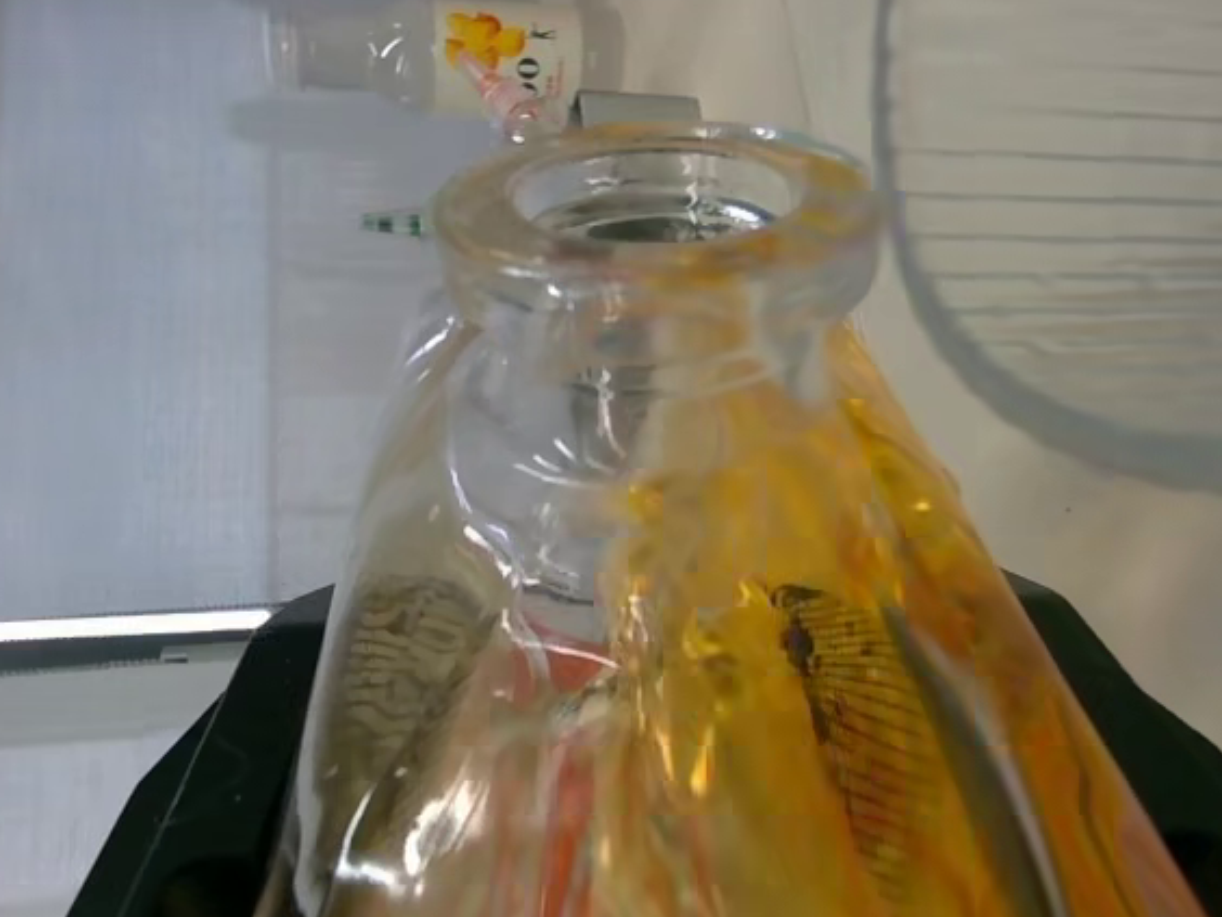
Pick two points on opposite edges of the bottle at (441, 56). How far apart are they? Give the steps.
Real span: about 18.8 cm
Edges: (271, 56), (618, 56)
Span in pixels = 618 - 271 = 347 px
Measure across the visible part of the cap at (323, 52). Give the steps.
Real span: about 5.7 cm
Edges: (267, 52), (369, 52)
Span in pixels = 369 - 267 = 102 px
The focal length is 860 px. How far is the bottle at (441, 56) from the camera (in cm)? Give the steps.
Depth = focal length * real span / span in pixels = 860 * 18.8 / 347 = 46.6 cm
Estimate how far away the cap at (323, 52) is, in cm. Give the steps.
Depth = focal length * real span / span in pixels = 860 * 5.7 / 102 = 48.1 cm
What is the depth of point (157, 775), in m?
0.065
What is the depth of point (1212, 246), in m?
0.135
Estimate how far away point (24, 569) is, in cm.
65.4
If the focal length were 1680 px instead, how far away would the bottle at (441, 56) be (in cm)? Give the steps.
Depth = focal length * real span / span in pixels = 1680 * 18.8 / 347 = 91.0 cm
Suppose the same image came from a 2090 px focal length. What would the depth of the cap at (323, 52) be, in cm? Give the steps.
Depth = focal length * real span / span in pixels = 2090 * 5.7 / 102 = 116.8 cm
